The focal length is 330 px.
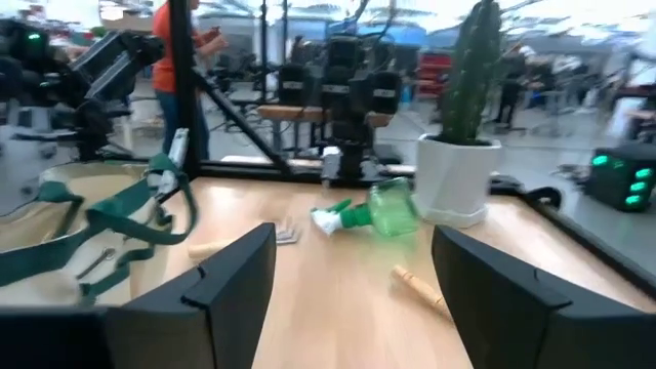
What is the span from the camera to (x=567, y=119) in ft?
12.974

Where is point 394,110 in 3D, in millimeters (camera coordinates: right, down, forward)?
(108, -116, 526)

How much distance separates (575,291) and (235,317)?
6.9 cm

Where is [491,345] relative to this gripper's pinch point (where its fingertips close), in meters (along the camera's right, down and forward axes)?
(0.027, 0.019, -0.033)

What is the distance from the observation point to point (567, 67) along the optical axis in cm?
382.9

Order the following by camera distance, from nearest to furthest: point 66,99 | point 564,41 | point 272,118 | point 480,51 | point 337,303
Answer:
point 337,303 → point 480,51 → point 66,99 → point 272,118 → point 564,41

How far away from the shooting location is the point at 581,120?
153.38 inches

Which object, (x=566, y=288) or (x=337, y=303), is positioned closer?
(x=566, y=288)

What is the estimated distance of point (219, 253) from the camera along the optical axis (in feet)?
0.268

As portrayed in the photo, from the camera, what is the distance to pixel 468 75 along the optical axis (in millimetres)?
516

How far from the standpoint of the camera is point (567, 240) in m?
0.533

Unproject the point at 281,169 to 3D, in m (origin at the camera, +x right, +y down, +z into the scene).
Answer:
(-0.098, -0.031, 0.736)

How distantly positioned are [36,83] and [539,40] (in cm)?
461.6

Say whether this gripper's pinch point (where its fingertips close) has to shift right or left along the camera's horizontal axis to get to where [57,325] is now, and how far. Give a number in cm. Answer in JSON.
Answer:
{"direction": "left", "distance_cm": 3.8}

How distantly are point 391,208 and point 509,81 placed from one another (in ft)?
14.200

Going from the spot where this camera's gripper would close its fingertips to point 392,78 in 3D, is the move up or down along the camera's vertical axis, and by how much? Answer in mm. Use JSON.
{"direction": "up", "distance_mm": 180}

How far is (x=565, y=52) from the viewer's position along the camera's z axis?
12.412ft

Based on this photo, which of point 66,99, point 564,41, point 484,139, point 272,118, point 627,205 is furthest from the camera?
point 564,41

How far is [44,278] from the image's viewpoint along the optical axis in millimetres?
196

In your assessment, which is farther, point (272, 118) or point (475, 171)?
point (272, 118)

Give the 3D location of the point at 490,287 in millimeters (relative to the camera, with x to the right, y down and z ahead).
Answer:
(37, 24, 75)

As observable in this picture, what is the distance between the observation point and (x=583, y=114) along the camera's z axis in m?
3.884

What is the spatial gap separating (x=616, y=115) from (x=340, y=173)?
12.844ft

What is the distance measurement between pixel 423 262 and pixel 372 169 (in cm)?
35.2

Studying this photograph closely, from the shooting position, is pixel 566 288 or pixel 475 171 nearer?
pixel 566 288

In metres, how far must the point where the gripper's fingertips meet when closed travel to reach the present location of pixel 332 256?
0.361

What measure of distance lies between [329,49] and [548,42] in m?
4.366
